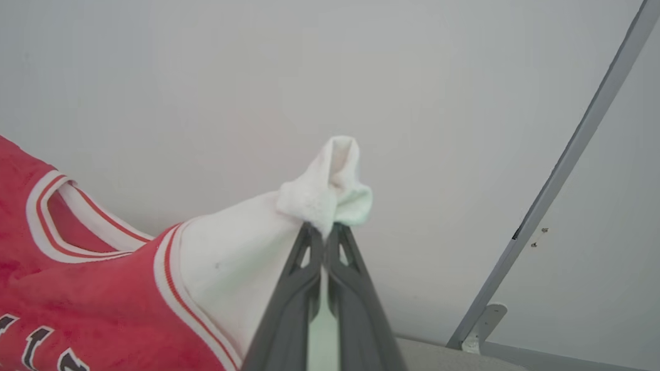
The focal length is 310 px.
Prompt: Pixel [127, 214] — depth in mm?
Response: 542 mm

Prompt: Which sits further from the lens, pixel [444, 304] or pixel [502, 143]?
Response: Pixel [444, 304]

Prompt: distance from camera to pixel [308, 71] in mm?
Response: 388 mm

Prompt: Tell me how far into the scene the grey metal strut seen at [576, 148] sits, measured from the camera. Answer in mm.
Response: 439 mm

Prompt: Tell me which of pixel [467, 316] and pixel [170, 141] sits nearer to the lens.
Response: Pixel [170, 141]

